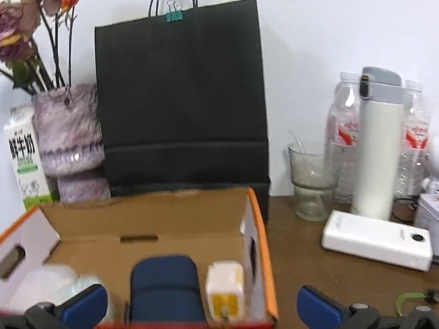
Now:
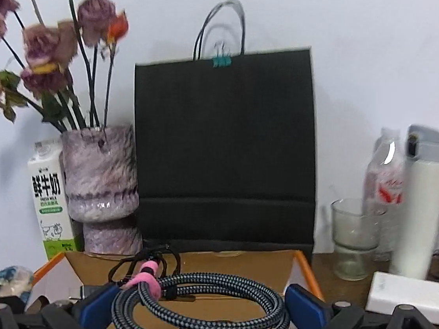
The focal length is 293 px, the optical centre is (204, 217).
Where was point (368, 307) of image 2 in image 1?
[324, 243]
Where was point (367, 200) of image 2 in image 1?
[329, 143]
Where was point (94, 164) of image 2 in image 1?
[62, 121]
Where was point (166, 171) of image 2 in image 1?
[127, 122]
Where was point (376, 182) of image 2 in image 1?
[336, 125]
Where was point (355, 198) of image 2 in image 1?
[317, 142]
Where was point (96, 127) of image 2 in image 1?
[61, 88]
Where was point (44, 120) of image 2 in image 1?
[15, 86]
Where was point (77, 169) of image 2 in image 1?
[47, 127]
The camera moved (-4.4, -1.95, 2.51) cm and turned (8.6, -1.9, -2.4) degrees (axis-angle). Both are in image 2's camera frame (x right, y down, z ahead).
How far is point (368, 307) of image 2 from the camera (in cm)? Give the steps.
Match in image 1: (324, 243)
Lens distortion: too large to triangulate
Depth by eye: about 32.0 cm
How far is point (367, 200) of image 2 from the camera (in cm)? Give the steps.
Match in image 1: (329, 143)
Lens distortion: too large to triangulate
Depth by eye: about 45.0 cm
